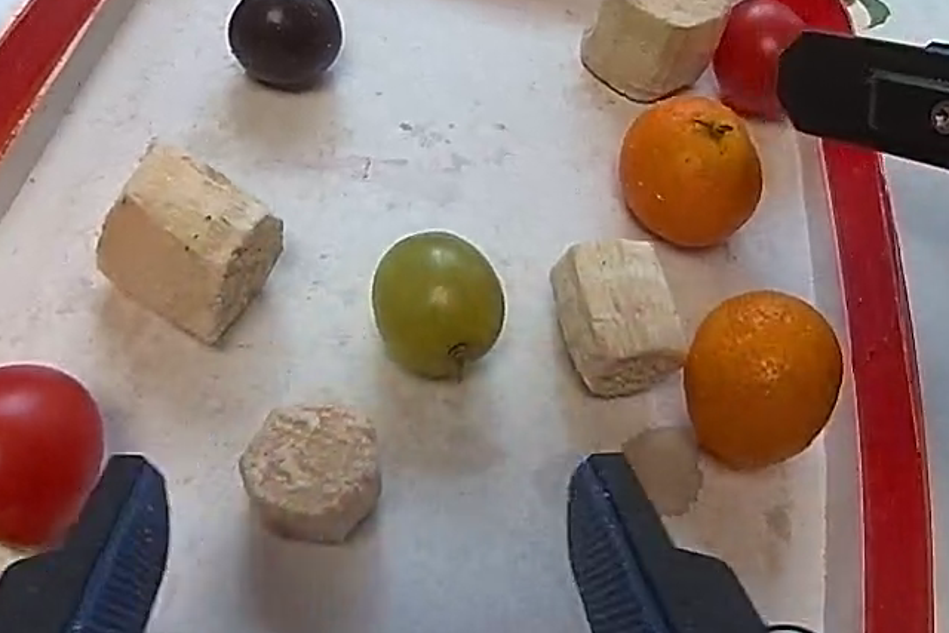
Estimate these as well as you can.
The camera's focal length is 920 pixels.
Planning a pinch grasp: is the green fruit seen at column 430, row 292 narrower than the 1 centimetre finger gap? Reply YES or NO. NO
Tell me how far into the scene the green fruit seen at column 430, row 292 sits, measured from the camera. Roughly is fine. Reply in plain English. Approximately 17 centimetres.
